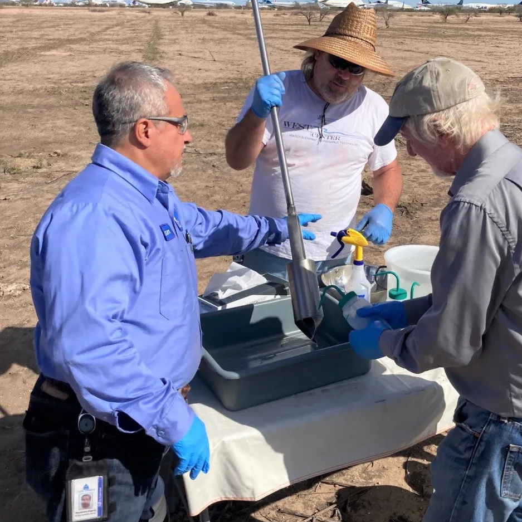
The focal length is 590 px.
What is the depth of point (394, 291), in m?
2.427
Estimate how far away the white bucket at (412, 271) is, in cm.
274.9
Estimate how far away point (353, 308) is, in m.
1.997
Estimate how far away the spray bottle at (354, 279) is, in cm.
224.0
